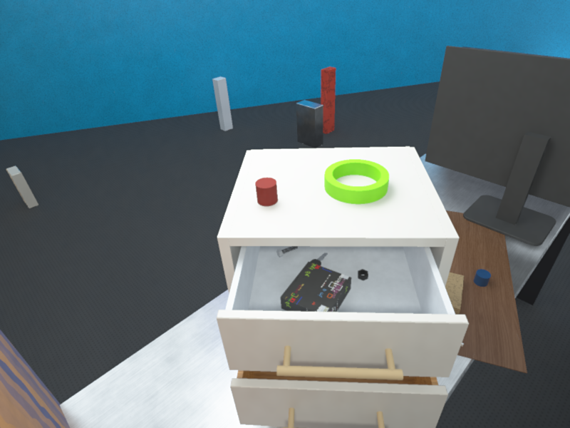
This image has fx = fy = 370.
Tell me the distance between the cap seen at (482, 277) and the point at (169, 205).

201.7 cm

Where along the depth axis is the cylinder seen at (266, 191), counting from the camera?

54.5 cm

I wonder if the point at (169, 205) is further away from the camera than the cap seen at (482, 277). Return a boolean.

true

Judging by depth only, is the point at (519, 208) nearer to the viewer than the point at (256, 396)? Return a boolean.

false

